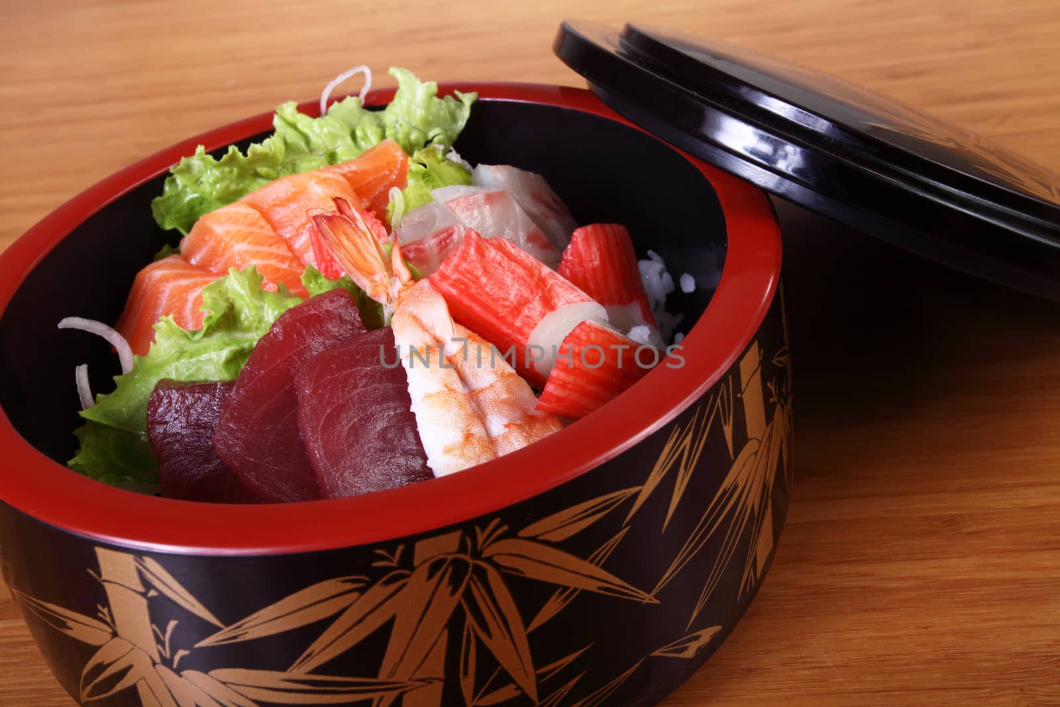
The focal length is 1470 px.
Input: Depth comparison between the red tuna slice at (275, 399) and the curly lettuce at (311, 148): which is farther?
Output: the curly lettuce
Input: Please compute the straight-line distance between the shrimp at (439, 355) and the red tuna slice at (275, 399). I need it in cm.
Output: about 4.2 cm
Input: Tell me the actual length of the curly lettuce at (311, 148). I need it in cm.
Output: about 10.6 cm
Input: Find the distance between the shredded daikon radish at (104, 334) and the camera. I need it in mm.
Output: about 407 mm
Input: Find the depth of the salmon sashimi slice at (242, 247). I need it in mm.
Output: about 430 mm
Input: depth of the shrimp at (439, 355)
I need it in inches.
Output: about 13.9 in
